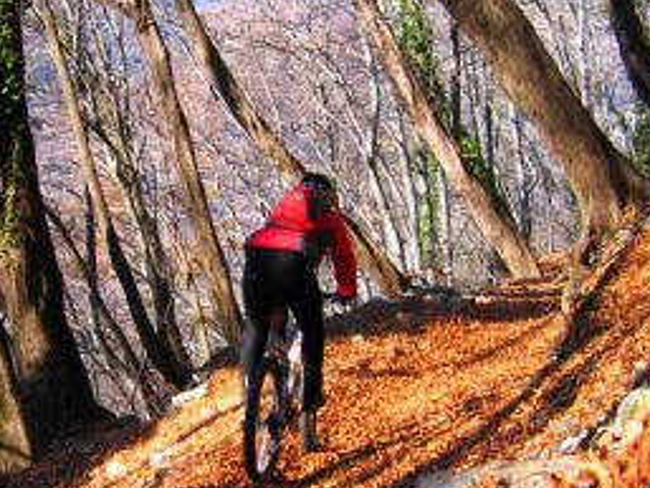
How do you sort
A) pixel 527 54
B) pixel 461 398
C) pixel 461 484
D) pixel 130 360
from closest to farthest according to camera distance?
pixel 461 484 → pixel 461 398 → pixel 527 54 → pixel 130 360

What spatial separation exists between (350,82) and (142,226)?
14.7 meters

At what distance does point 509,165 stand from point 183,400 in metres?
25.0

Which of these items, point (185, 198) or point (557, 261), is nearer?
point (185, 198)

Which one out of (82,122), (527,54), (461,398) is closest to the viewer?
(461,398)

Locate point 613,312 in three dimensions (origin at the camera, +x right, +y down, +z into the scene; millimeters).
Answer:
(2110, 504, 9195)

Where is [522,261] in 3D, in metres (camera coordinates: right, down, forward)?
(2.42, 0.22, 15.34)

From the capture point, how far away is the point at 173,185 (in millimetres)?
30172

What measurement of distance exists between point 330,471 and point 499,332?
4176 millimetres

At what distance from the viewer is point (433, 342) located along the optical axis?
1194 cm

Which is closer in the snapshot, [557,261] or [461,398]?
[461,398]

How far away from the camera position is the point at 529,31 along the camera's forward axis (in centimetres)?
1181

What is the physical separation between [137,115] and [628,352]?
22.6 metres

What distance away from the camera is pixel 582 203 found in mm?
12599

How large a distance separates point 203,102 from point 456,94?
1297cm

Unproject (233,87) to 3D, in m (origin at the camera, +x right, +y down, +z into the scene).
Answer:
(-1.04, -1.79, 13.97)

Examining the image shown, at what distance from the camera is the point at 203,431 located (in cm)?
1076

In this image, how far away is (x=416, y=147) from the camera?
94.2ft

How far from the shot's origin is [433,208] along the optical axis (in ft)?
95.0

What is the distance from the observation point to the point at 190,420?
1135 cm

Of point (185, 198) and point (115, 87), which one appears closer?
point (185, 198)

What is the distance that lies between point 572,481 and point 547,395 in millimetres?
4550

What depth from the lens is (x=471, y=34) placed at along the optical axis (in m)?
11.7
